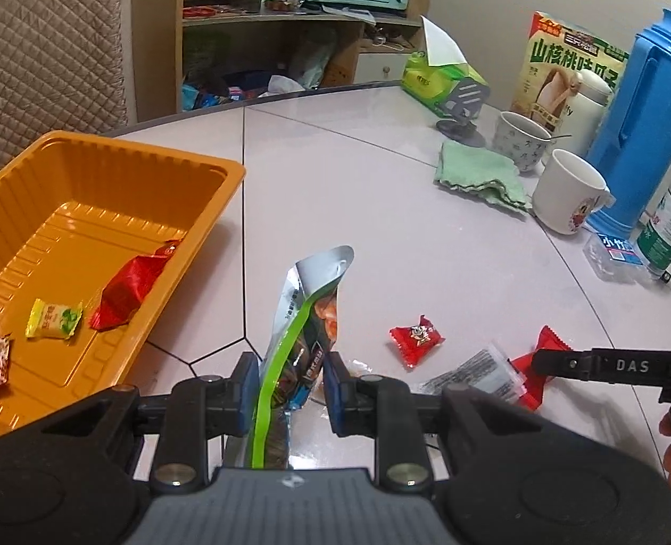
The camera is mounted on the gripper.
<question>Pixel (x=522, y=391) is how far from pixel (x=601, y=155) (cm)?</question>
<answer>40.5 cm</answer>
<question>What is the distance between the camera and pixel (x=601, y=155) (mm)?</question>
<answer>463 mm</answer>
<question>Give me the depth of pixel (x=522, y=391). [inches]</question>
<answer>10.5 in</answer>
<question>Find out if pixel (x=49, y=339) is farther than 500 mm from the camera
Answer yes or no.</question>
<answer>No</answer>
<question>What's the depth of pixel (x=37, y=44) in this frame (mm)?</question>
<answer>633 mm</answer>
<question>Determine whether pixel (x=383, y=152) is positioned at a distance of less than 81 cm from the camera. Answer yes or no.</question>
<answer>Yes</answer>
